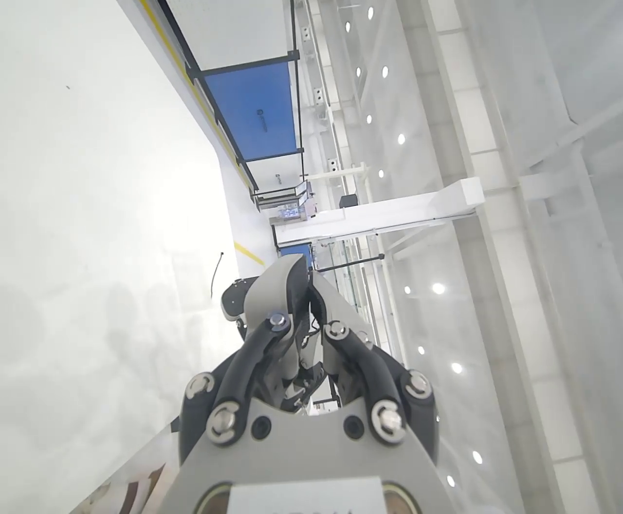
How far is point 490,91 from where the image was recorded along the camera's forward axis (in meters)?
2.917

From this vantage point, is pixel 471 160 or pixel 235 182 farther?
pixel 471 160

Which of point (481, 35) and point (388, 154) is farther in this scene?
point (388, 154)

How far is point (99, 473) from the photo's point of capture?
174 mm

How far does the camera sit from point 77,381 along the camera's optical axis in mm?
172

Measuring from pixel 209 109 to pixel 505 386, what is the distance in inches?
184.65

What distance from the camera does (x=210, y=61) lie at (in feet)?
5.335

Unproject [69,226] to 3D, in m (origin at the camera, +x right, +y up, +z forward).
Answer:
(-0.202, 0.032, 0.185)

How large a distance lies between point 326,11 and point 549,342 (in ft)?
23.108

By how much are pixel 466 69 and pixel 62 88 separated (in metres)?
4.528

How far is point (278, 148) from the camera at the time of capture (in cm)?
236.4

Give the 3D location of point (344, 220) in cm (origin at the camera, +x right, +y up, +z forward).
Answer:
(58.3, 65.4, 329.5)

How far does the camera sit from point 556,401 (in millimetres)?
2410

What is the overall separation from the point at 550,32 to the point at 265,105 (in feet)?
10.093

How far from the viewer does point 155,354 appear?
25.7 centimetres

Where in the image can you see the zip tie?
(214,273)

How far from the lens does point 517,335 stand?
2.568m
